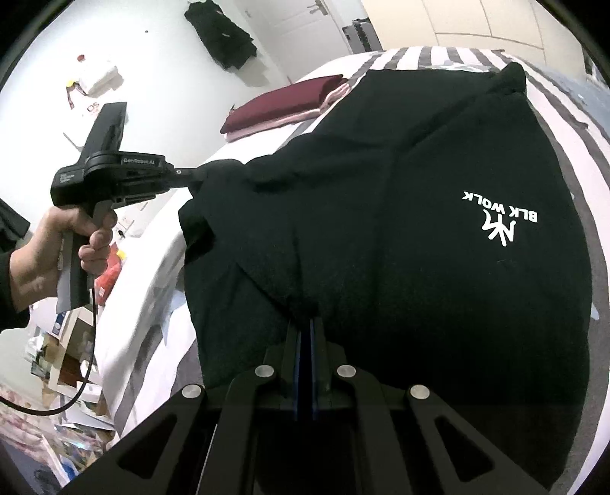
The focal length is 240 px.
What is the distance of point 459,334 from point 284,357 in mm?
98

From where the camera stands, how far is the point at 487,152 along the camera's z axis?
16.6 cm

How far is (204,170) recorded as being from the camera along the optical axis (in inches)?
10.44

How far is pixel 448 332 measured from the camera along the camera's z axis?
112 mm

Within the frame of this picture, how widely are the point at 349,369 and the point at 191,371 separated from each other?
0.17m

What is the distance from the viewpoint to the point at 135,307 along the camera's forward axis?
0.29 metres

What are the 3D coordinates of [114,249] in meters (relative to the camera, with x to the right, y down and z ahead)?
(-1.156, -0.092, 1.083)

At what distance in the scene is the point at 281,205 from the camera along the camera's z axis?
0.23 meters

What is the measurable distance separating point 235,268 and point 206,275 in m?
0.04

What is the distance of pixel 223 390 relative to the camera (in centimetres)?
7.2

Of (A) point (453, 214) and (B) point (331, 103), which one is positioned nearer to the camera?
(A) point (453, 214)

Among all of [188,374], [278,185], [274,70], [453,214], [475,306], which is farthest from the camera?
[274,70]

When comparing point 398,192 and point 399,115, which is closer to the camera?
point 398,192

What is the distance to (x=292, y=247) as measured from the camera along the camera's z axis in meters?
0.19

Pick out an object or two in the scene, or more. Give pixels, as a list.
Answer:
- trailing black cable [95,330]

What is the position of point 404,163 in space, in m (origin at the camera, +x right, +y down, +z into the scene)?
(0.097, -0.098, 0.202)

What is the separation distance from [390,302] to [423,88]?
0.39 metres

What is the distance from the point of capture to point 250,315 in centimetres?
17.1
